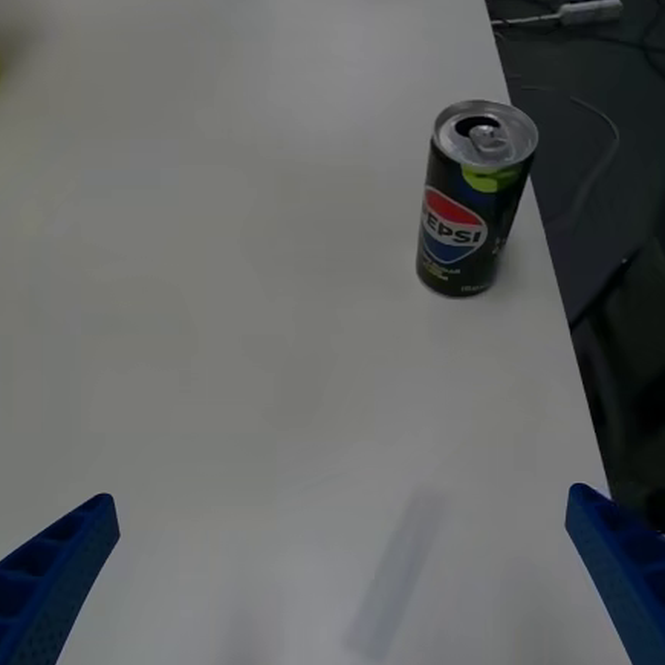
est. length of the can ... 4.4 inches
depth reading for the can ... 11.8 inches
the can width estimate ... 1.9 inches
